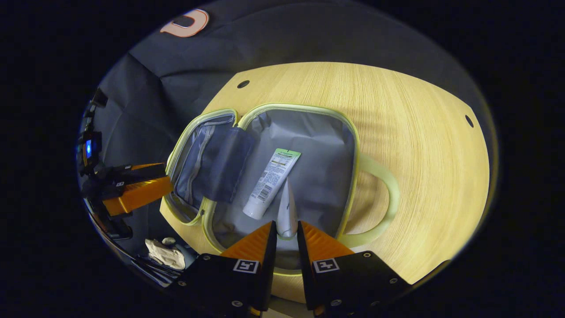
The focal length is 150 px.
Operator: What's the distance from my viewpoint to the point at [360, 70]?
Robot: approx. 30.6cm
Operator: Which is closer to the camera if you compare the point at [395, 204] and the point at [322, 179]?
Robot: the point at [395, 204]
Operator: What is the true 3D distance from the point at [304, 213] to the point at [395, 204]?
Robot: approx. 14.7cm
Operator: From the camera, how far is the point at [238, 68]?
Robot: approx. 48.0cm
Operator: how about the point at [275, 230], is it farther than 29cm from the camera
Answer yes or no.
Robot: no
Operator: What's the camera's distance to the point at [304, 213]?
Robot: approx. 22.5cm
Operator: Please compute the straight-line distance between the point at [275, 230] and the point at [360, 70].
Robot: approx. 51.8cm
